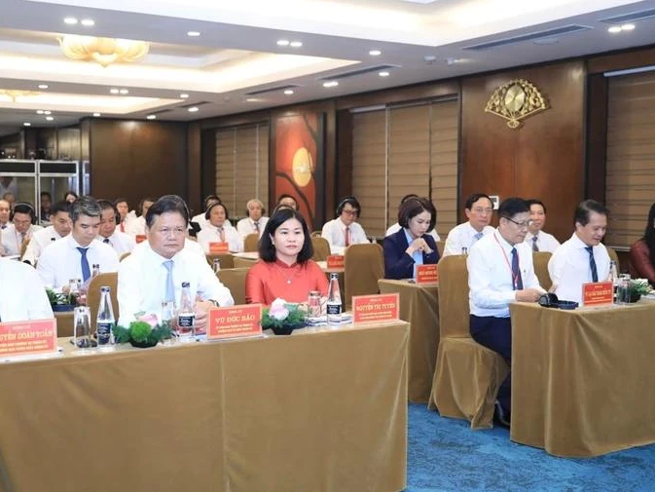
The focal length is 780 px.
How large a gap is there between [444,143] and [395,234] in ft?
13.6

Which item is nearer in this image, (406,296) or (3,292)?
(3,292)

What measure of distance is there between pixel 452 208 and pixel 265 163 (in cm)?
425

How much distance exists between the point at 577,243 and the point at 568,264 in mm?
142

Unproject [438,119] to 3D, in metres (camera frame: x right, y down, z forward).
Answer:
(1.35, -1.53, 9.53)

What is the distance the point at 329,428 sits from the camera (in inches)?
126

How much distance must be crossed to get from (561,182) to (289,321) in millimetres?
5375

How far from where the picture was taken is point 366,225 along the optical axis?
10.9m

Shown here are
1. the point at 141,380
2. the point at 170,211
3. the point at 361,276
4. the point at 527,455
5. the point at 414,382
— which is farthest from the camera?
the point at 361,276

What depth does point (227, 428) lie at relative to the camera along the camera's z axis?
2.95 m

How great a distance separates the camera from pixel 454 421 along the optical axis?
471 centimetres

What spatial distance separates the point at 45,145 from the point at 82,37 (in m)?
9.12

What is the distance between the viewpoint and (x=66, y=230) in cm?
607

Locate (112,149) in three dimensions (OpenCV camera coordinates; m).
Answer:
(-3.74, -1.68, 13.52)

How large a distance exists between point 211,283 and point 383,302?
83 cm

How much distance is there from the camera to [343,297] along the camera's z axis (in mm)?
6545

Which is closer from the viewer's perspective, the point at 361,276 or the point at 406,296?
the point at 406,296

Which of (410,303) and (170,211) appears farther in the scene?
(410,303)

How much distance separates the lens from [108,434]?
2.70 m

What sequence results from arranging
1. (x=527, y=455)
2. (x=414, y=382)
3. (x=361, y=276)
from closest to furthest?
(x=527, y=455) < (x=414, y=382) < (x=361, y=276)

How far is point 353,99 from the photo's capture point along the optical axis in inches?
408

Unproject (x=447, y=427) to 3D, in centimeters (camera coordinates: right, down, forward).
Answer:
(70, 106, 459)

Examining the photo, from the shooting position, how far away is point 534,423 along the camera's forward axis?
4139mm
